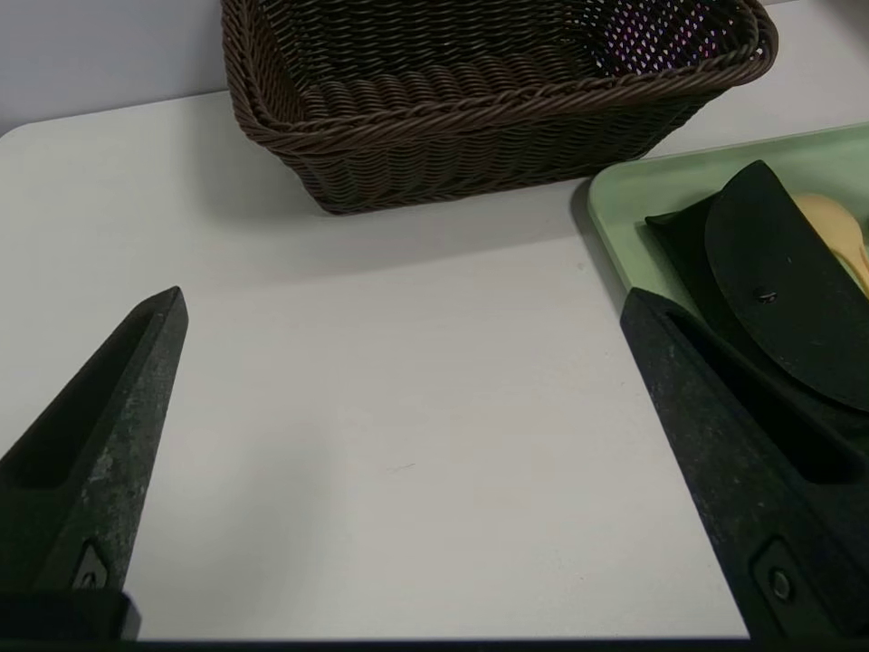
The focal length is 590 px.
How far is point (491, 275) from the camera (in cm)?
36.1
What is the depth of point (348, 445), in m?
0.312
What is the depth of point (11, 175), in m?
0.450
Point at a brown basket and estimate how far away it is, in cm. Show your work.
Location: (468, 129)
Edges: (233, 106), (700, 106)
Apparent size = 700 - 233 = 467 px
Real size: about 25.8 cm
Depth = focal length * real size / apparent size = 590 * 25.8 / 467 = 32.6 cm
